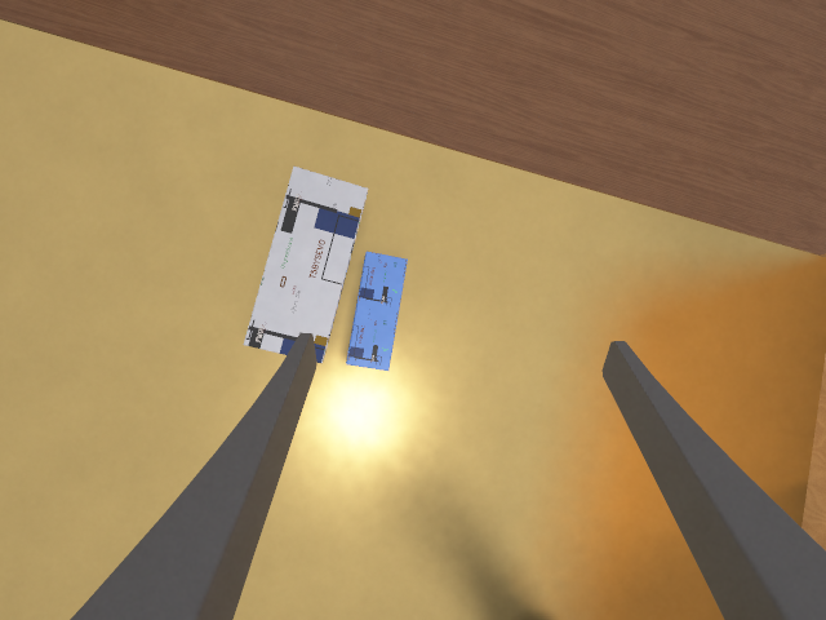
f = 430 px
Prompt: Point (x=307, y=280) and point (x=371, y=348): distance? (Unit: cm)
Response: 8.5

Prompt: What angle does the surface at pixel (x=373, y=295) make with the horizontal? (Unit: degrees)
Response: 0

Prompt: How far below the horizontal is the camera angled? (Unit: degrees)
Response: 80

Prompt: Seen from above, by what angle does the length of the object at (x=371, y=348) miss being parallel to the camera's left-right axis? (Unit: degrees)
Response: 80

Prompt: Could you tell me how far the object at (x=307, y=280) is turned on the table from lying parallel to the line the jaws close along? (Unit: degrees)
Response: 77

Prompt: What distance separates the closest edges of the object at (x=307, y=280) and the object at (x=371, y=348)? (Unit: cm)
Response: 1.3

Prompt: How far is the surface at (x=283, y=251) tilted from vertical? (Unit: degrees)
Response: 90

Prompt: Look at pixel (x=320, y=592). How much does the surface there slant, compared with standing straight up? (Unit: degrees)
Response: 90

